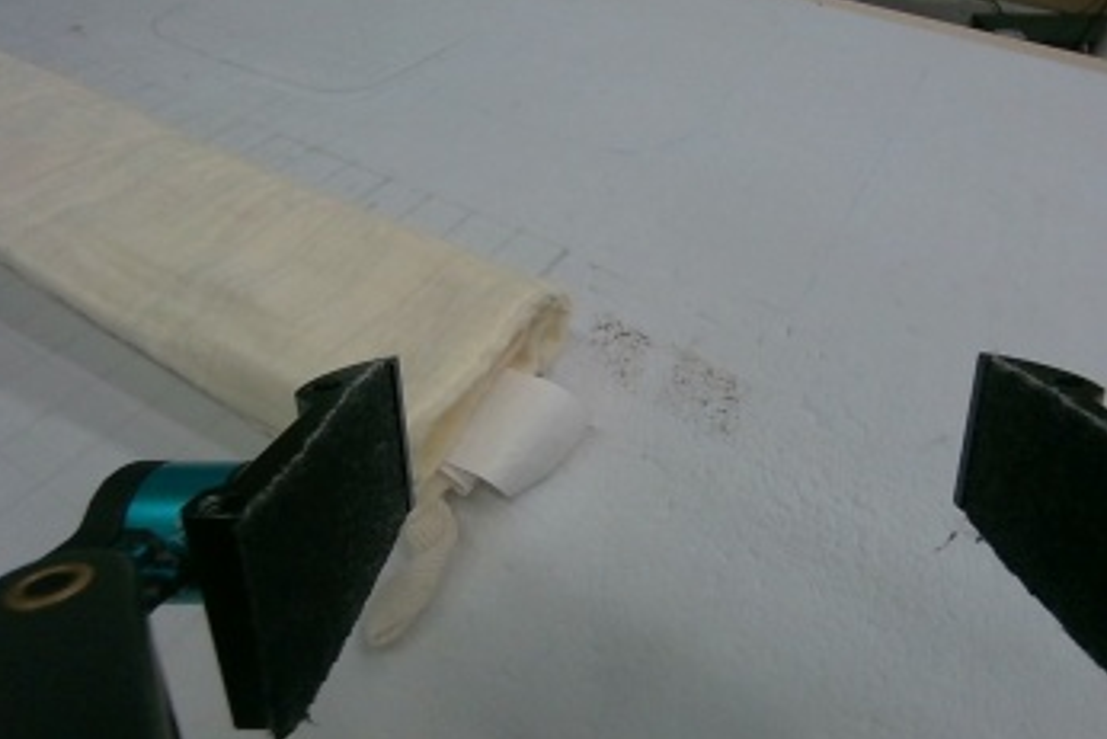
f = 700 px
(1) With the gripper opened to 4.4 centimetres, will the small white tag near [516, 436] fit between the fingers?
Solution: yep
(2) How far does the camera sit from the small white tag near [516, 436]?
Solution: 166 millimetres
